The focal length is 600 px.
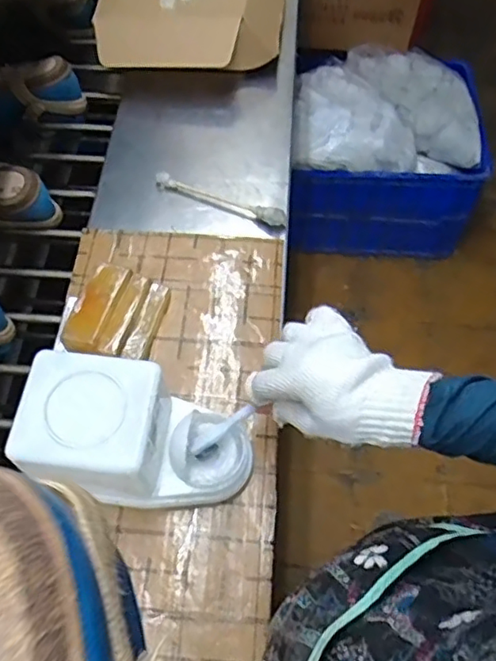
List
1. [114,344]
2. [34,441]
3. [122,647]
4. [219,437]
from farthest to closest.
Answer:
[114,344]
[219,437]
[34,441]
[122,647]

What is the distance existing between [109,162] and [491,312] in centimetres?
124.7

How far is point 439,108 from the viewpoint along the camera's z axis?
1431 millimetres

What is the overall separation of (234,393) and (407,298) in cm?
110.9

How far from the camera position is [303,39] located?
1.483 meters

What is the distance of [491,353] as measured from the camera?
1.543 meters

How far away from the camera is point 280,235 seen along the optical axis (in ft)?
2.324

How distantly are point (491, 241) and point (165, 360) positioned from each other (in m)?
1.400

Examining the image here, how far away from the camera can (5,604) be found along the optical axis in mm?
103

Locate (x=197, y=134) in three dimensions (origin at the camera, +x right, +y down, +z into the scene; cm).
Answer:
(-6.8, -26.3, 79.9)

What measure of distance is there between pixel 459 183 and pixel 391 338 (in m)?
0.421

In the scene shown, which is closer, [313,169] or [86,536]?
[86,536]

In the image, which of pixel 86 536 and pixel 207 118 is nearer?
pixel 86 536

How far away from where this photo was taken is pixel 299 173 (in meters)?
1.403

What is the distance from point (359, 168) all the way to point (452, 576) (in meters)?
1.160

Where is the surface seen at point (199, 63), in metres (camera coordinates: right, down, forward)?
(-0.064, -0.349, 0.779)

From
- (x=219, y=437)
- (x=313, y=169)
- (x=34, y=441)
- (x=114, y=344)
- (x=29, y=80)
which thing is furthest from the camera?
(x=313, y=169)

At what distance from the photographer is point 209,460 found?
541mm

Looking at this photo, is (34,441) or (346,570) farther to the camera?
(34,441)

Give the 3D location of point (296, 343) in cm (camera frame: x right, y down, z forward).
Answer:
(3.9, 1.1, 48.8)

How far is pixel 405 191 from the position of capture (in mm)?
1446

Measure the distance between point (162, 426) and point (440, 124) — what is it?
3.888 ft

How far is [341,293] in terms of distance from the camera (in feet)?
5.266
